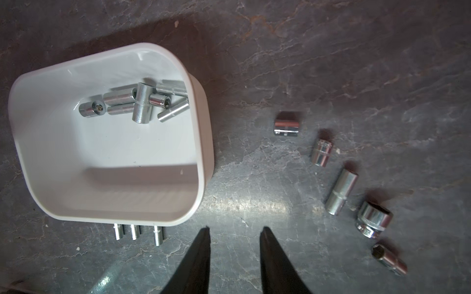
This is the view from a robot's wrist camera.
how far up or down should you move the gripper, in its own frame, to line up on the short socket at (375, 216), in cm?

down 4.5 centimeters

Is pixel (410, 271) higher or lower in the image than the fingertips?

lower

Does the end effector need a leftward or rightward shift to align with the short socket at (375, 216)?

right

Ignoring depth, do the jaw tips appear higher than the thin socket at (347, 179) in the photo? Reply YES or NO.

NO

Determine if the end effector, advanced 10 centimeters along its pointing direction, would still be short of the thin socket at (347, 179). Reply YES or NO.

NO

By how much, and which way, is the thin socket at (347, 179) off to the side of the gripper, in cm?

right 11.8 centimeters

